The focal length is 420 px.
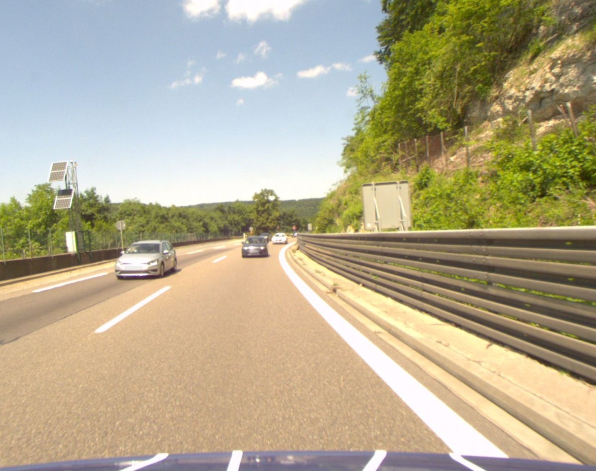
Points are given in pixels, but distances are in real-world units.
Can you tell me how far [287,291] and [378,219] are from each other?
318 centimetres

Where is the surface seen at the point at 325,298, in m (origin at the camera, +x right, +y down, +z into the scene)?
(0.58, 1.56, 10.63)

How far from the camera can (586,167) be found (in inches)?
400

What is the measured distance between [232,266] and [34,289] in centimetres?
992

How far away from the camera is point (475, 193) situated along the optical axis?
14.6 meters

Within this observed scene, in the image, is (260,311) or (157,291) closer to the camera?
(260,311)

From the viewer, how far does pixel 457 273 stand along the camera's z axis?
20.1 ft

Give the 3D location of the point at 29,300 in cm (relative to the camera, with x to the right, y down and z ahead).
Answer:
(-750, 180, 1078)

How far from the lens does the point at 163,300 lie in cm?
1066

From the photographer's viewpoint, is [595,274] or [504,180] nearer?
[595,274]

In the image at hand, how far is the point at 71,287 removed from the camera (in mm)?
13736

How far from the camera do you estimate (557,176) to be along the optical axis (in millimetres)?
10491

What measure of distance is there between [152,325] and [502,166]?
11288 mm

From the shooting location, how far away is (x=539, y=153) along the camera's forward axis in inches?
464

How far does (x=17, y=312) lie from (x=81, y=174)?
17934 mm

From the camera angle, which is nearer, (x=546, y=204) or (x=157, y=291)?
(x=546, y=204)

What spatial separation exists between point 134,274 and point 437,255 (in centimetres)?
1177

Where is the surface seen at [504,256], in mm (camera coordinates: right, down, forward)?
(2193, 241, 5021)

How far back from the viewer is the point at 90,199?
56.0m

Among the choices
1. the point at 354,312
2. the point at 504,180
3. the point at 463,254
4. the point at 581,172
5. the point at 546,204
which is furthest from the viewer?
the point at 504,180

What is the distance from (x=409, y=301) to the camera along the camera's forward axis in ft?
26.6

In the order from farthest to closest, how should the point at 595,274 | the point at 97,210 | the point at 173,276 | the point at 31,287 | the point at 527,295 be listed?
the point at 97,210, the point at 173,276, the point at 31,287, the point at 527,295, the point at 595,274

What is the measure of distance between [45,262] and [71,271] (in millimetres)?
1453
